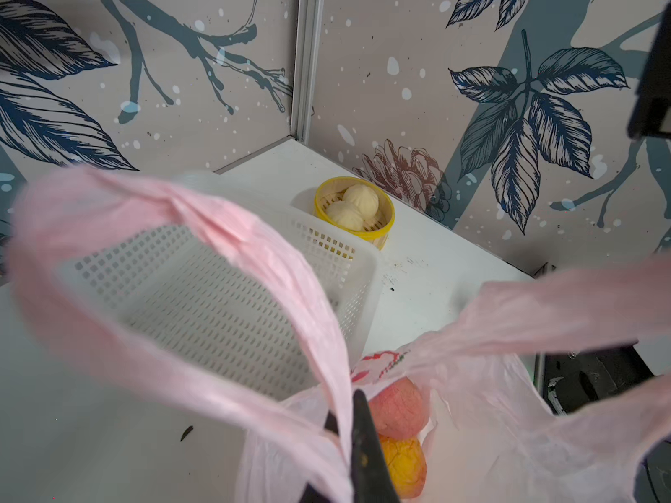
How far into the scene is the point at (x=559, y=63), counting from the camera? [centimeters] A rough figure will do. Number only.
47

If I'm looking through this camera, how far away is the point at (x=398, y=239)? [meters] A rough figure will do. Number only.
0.61

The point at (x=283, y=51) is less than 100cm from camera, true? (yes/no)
yes

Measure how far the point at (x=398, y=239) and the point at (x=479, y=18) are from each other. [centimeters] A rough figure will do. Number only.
40

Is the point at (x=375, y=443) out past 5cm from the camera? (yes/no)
yes

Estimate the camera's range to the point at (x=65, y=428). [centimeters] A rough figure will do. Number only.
32

